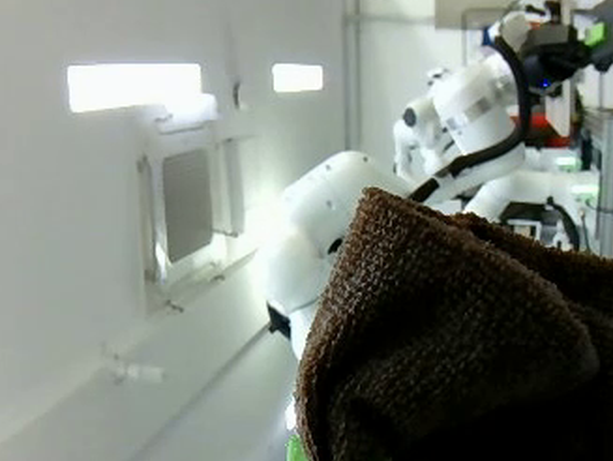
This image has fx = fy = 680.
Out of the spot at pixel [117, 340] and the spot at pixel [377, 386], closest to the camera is the spot at pixel [377, 386].
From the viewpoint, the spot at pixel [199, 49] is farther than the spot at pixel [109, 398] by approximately 0.76 metres.
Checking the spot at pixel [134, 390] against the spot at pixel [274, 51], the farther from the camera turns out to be the spot at pixel [274, 51].
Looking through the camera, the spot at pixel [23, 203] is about 2.33 metres away.
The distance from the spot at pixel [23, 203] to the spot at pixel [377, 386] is 2.45 metres.
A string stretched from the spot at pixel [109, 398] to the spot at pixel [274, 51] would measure 2.56 metres.
